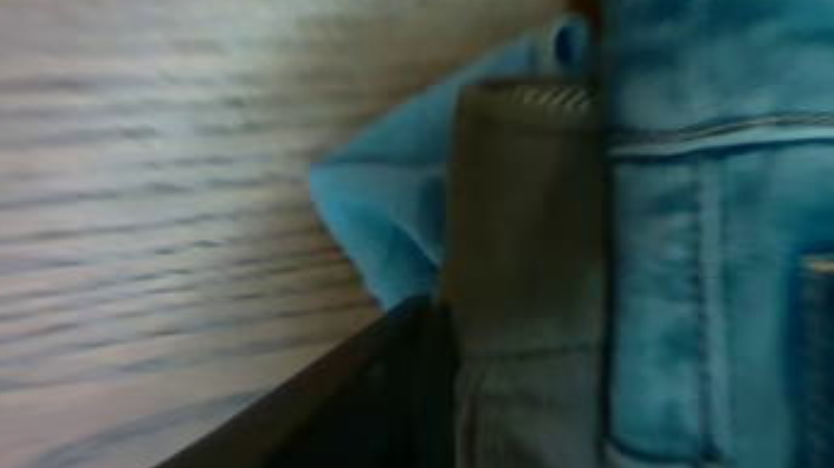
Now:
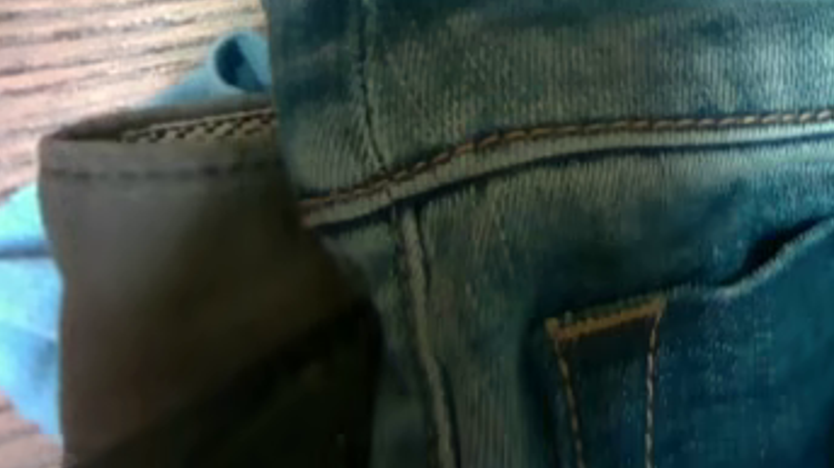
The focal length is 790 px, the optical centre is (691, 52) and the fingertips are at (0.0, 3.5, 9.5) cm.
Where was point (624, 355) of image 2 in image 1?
out of view
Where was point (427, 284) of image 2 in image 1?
[720, 216]
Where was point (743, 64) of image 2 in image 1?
out of view
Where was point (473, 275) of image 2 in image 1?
[756, 214]
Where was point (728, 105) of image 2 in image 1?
out of view
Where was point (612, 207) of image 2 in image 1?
out of view
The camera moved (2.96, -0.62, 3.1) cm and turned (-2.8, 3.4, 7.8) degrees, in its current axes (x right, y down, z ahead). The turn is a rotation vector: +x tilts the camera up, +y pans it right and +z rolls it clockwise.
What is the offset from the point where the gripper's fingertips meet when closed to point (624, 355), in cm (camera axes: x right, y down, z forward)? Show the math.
Same point in image 1: out of view, so can't triangulate
Depth ≈ 8.5 cm
Right of the camera = (x − centre x) × depth / focal length = (624 − 691) × 8.5 / 790 = -0.7 cm
Down from the camera = (y − centre y) × depth / focal length = (355 − 52) × 8.5 / 790 = 3.3 cm
Offset = (right, down, depth) − fingertips = (-0.7, 3.3, 8.5) − (0.0, 3.5, 9.5) = (-0.7, -0.2, -1.0) cm
Between the fingers? yes
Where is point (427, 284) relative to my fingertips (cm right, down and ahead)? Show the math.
Same point in image 1: (720, 216)
Lens distortion: small
With the camera's turn undone = (720, 216) rotated by (2.8, -3.4, -7.8) degrees = (692, 174)
Parallax in x = 692 − 427 = 265 px
Pixels from centre = 692 − 691 = 1 px
Depth = (focal length × move right − pixels from centre × move ahead) / parallax = (790 × 2.96 − 1 × 3.1) / 265 = (2338.4 − 3.1) / 265 = 2335.3 / 265 = 8.8 cm
Right of the camera = (x − centre x) × depth / focal length = (427 − 691) × 8.8 / 790 = -2.9 cm
Down from the camera = (y − centre y) × depth / focal length = (284 − 52) × 8.8 / 790 = 2.6 cm
Offset = (right, down, depth) − fingertips = (-2.9, 2.6, 8.8) − (0.0, 3.5, 9.5) = (-2.9, -0.9, -0.7) cm
Between the fingers? maybe
